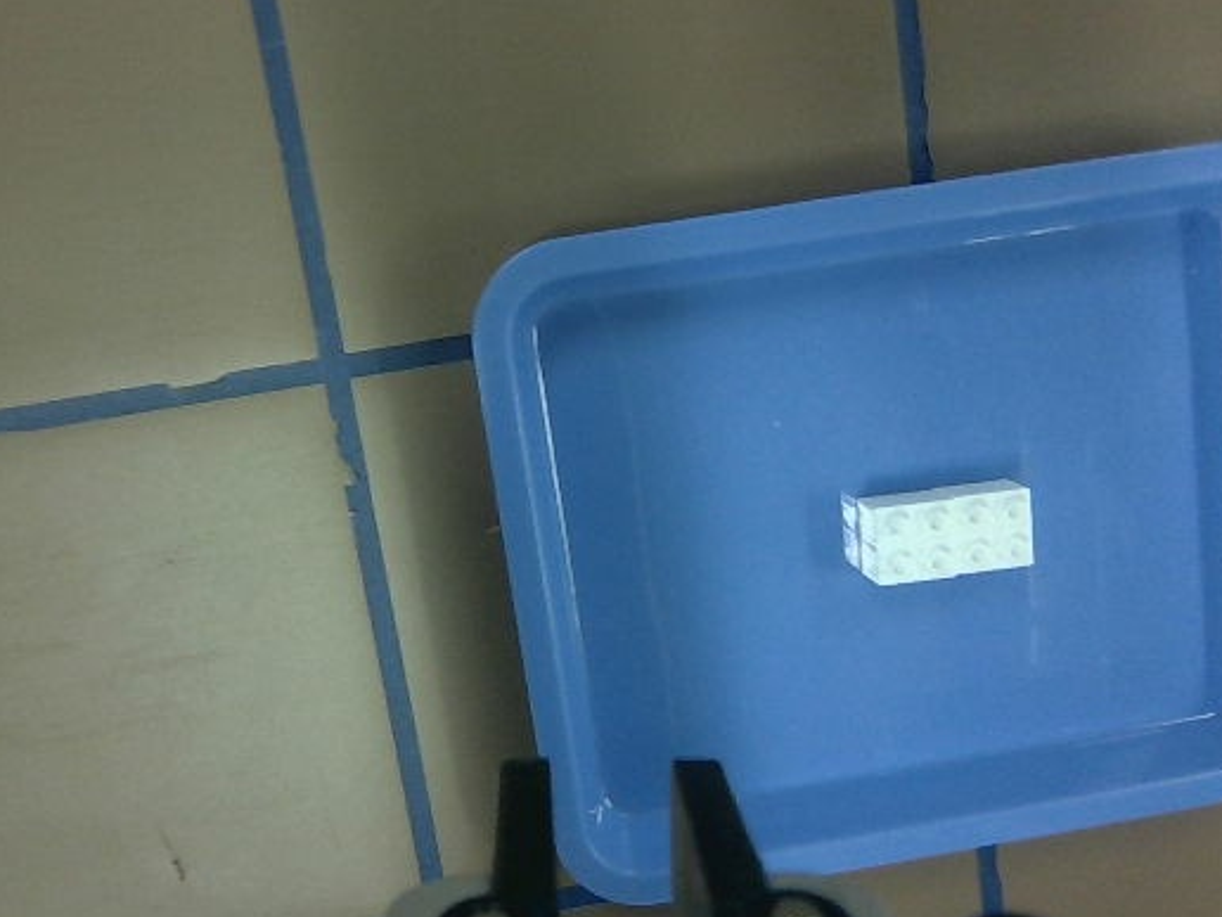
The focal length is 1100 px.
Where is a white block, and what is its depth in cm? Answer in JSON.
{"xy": [948, 531], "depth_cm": 43.6}
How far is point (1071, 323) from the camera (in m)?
0.448
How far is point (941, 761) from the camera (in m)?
0.475
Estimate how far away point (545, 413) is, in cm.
43.4
